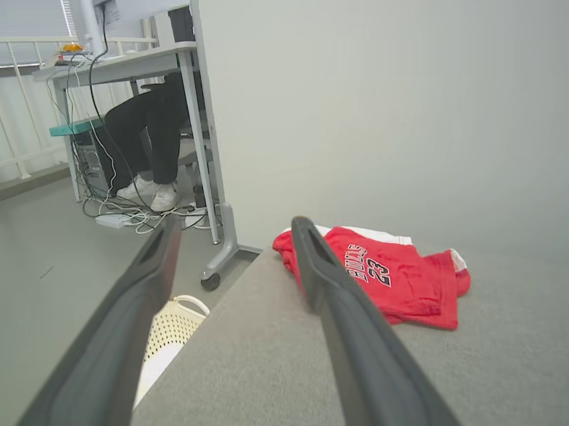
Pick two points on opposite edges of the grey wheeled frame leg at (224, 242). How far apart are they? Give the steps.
True size ≈ 28.0 cm
Opposite edges: (212, 290), (232, 214)
Size in pixels = √((232 - 212)² + (290 - 214)²) = 79 px
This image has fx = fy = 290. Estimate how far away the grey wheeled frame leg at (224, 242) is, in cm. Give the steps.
Distance from the camera = focal length · true size / size in pixels = 290 · 28.0 / 79 = 102.8 cm
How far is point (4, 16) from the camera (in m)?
2.151
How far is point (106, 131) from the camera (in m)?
1.670
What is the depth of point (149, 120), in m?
1.493
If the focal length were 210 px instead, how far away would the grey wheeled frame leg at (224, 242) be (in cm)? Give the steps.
Distance from the camera = focal length · true size / size in pixels = 210 · 28.0 / 79 = 74.4 cm
